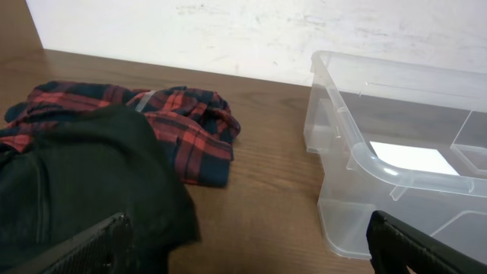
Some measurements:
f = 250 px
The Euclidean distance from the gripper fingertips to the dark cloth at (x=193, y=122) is twenty-three centimetres.
